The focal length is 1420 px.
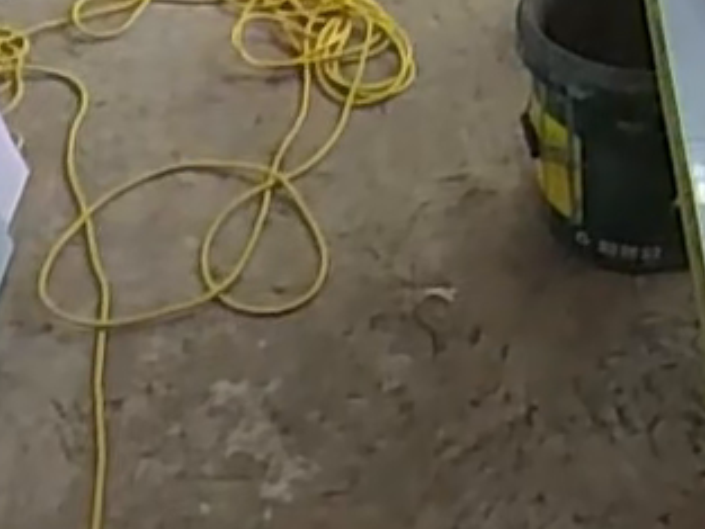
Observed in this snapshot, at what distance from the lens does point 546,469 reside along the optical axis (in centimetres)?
156.4

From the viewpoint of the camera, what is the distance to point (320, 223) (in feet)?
6.287

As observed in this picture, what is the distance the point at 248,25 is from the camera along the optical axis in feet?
7.043

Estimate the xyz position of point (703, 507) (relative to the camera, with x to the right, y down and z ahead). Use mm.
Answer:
(370, 255, 1514)

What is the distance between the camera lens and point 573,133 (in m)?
1.670

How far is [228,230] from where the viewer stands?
186.9 cm

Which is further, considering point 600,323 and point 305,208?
point 305,208

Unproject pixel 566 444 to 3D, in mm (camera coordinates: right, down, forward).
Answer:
(236, 198, 1584)

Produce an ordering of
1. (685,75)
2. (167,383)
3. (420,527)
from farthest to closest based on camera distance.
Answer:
(167,383) > (420,527) > (685,75)

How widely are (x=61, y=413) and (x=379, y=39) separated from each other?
79.7 centimetres

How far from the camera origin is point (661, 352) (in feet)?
5.478

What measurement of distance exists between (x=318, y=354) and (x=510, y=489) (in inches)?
11.95

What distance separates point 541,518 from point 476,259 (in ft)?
1.500

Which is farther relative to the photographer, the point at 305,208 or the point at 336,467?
the point at 305,208

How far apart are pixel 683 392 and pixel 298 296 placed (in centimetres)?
48.2

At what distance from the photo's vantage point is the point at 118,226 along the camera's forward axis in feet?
6.036

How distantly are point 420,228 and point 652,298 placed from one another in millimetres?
328

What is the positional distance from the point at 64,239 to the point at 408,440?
0.557 metres

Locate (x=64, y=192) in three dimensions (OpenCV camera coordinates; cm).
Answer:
(-40.6, -10.2, 199.8)

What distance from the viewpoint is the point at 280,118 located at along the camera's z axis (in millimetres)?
2062

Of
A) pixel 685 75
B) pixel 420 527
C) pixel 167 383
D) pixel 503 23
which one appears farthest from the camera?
pixel 503 23

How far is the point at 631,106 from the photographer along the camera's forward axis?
158.7 centimetres
